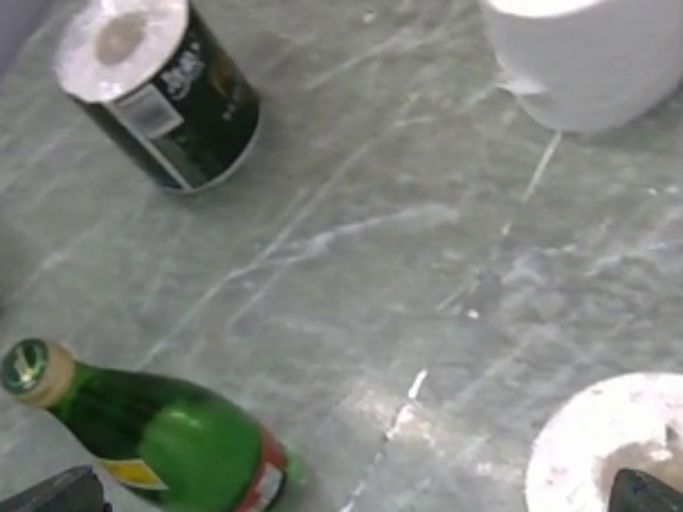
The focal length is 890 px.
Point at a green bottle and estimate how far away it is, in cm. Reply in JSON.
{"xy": [167, 436], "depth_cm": 42.2}
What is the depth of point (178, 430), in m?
0.43
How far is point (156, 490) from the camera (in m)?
0.43
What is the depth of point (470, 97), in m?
0.57
